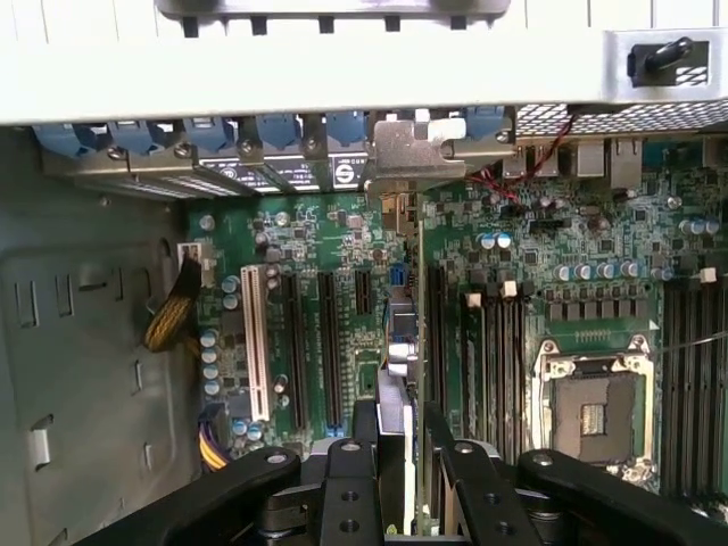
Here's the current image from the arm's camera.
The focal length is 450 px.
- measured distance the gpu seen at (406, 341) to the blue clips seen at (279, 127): 77 mm
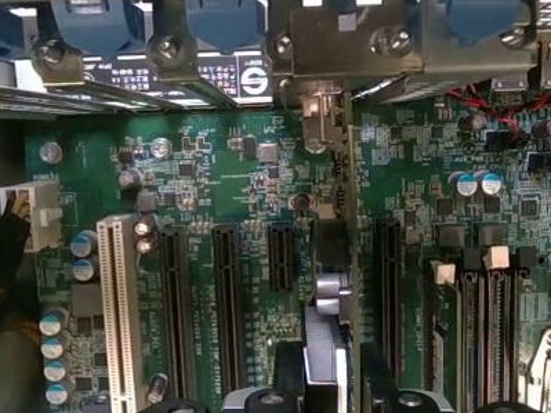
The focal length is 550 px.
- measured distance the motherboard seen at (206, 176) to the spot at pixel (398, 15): 125 mm
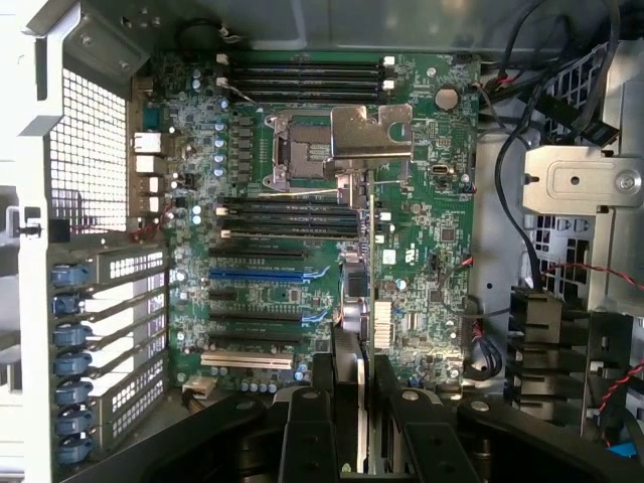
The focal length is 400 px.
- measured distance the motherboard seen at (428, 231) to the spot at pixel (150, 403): 295 mm
